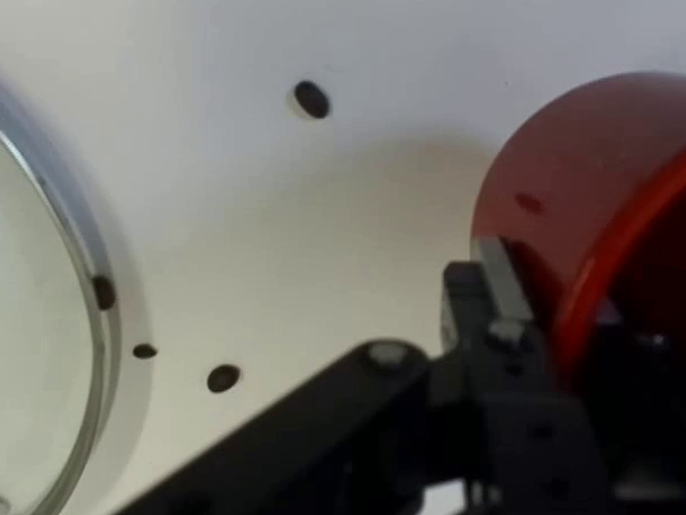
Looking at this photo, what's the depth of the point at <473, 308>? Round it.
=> 15 cm.
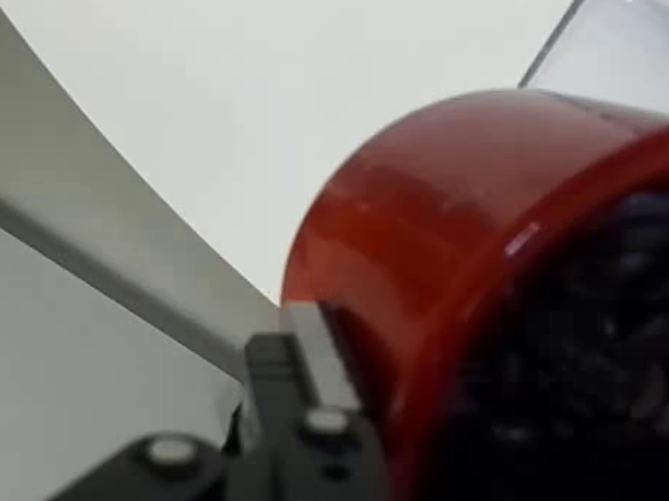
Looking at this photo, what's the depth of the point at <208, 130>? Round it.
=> 51 cm.
